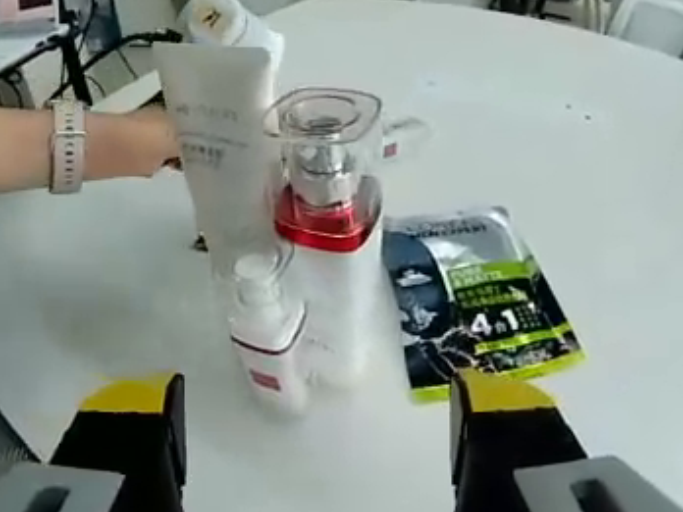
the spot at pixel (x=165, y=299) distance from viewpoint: 28.8 centimetres.
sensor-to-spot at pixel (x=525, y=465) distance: 7.0 centimetres.
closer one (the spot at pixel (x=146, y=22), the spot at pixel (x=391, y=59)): The spot at pixel (x=391, y=59).
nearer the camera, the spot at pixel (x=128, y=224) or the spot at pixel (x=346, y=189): The spot at pixel (x=346, y=189).
